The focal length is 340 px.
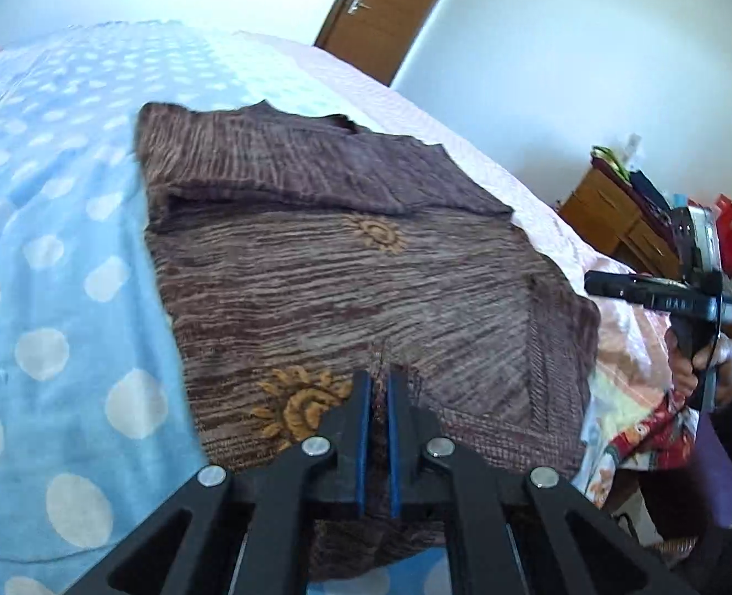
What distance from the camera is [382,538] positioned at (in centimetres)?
10.6

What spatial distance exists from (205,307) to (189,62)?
54.7 centimetres

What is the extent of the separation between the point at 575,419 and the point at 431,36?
3.06 metres

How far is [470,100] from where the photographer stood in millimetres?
2124

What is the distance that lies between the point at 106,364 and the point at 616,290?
0.37 metres

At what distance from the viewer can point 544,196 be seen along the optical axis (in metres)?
1.90

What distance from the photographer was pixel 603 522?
0.146 feet

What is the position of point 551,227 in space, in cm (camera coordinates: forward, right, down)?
(53.4, 33.5, -12.7)

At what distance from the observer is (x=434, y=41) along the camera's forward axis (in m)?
2.17

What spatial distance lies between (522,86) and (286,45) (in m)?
1.75

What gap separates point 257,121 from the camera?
1.028ft

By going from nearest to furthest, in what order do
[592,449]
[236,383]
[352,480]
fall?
[352,480] → [236,383] → [592,449]

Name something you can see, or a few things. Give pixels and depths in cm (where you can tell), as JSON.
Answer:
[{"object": "brown crinkled garment", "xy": [333, 274], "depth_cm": 20.1}, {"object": "wooden dresser", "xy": [619, 219], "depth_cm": 112.6}, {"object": "blue polka-dot blanket", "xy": [48, 263]}]

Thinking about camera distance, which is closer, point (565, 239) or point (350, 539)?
point (350, 539)

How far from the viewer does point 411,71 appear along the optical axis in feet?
7.94

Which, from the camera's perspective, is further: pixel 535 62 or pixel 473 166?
pixel 535 62

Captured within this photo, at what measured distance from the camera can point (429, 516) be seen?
64 mm

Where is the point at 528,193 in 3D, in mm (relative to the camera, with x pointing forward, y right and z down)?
(642, 350, -226)
